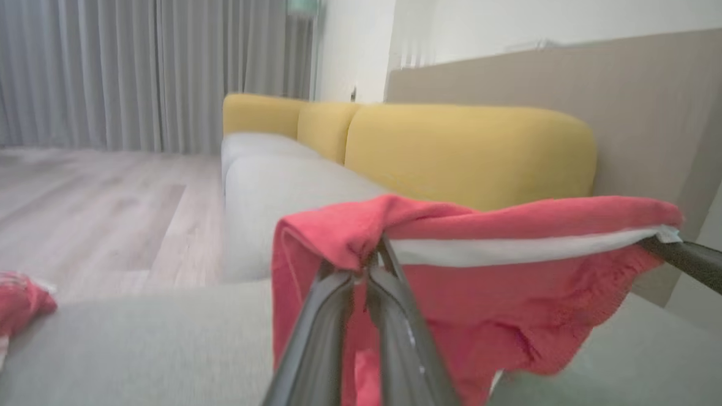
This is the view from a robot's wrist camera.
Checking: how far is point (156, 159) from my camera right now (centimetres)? 275.9cm
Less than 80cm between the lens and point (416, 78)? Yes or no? no
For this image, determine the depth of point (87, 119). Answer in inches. 111.9in
